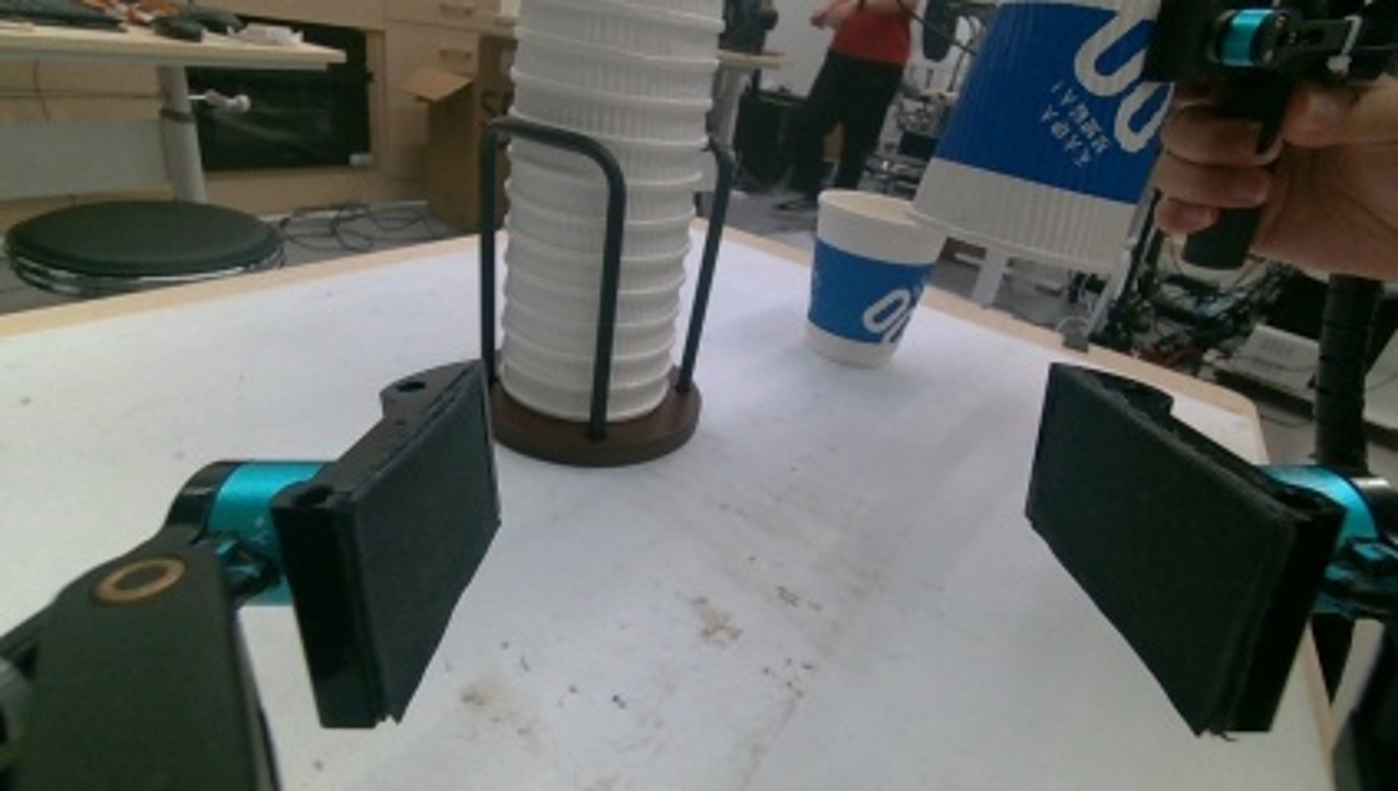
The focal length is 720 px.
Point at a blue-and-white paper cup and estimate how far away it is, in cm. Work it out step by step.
Location: (1030, 189)
Opposite edges: (963, 86), (1155, 156)
Apparent span = √((1155 − 963)² + (156 − 86)²) = 204 px
True span ≈ 6.6 cm
Distance from the camera = focal length × true span ÷ apparent span = 720 × 6.6 ÷ 204 = 23.3 cm
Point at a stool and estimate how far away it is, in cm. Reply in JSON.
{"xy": [120, 245], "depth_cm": 96.1}
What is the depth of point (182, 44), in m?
1.219
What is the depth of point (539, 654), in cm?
21.0
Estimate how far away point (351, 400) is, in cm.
31.4
